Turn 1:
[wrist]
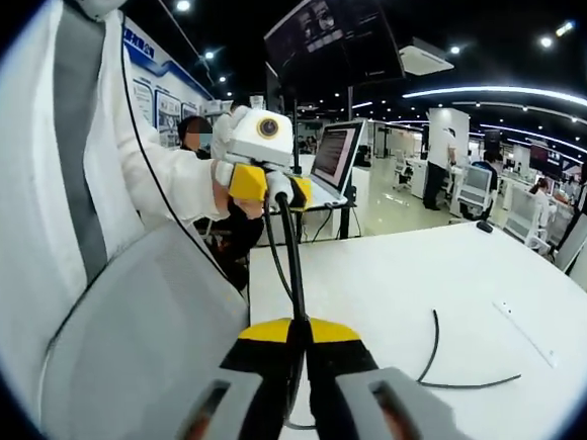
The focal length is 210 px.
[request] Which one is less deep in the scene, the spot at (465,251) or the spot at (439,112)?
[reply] The spot at (465,251)
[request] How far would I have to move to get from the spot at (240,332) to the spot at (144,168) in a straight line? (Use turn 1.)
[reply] Approximately 0.331 m
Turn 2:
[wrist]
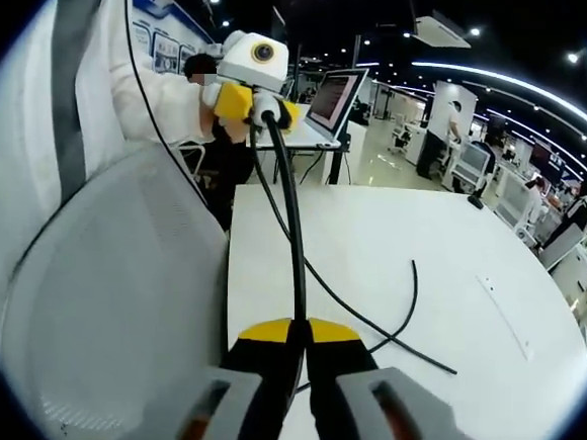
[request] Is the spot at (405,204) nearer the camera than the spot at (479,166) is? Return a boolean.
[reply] True
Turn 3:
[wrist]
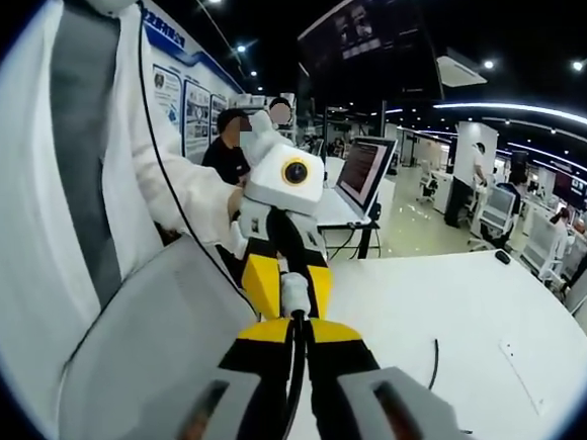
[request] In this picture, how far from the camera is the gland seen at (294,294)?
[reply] Approximately 0.130 m
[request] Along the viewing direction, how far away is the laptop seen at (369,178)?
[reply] Approximately 0.607 m
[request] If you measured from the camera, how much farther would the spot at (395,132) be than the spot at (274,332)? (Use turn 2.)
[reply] Approximately 3.885 m
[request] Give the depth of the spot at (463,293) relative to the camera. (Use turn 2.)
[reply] Approximately 0.341 m
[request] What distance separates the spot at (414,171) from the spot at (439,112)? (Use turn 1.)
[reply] Approximately 2.694 m
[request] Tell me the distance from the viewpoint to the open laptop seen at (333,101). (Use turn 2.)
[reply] Approximately 0.605 m
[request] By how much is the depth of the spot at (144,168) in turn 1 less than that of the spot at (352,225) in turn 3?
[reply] 0.304 m
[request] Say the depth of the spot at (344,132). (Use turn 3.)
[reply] Approximately 4.662 m
